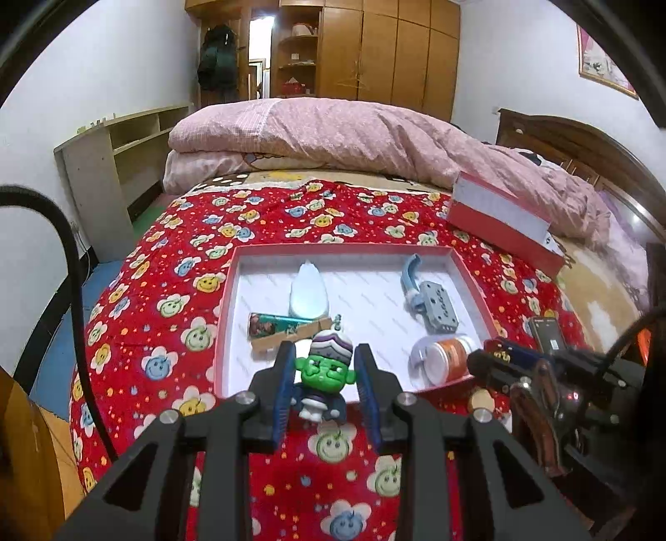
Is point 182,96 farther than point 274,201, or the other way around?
point 182,96

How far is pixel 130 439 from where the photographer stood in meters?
0.150

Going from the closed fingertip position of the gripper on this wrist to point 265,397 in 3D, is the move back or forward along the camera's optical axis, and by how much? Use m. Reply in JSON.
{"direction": "back", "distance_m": 0.051}

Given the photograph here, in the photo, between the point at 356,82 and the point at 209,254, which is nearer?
the point at 209,254

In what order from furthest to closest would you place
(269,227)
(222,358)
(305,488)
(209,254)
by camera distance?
1. (269,227)
2. (209,254)
3. (222,358)
4. (305,488)

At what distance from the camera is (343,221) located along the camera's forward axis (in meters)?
0.413

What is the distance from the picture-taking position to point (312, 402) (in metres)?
0.106

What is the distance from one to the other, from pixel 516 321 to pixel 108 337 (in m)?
0.522

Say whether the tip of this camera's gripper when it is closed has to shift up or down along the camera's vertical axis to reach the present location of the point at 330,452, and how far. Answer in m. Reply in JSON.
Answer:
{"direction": "down", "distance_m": 0.102}

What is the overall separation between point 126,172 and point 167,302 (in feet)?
5.223

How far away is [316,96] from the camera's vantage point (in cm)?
228.7

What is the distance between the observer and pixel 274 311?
0.865 ft

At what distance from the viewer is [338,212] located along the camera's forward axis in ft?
1.504

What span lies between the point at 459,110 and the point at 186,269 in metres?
3.269

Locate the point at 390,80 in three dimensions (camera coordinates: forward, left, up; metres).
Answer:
(2.069, -0.747, 2.256)

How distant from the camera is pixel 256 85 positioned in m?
2.290

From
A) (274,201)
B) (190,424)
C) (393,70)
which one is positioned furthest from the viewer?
(393,70)

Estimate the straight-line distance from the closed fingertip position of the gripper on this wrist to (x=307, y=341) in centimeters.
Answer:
9.4

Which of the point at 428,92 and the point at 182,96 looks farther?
the point at 428,92

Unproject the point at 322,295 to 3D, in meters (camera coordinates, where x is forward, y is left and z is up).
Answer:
(0.267, 0.000, -0.011)

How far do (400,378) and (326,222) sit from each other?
273 mm

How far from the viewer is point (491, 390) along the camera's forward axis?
0.691ft

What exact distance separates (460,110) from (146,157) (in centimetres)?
318.3

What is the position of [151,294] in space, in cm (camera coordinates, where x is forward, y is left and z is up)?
(25.9, 20.7, -1.2)

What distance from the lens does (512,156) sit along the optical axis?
2.194 ft

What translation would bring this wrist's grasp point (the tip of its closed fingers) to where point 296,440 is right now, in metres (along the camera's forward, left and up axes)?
(0.051, 0.021, -0.093)

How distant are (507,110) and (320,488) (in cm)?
270.3
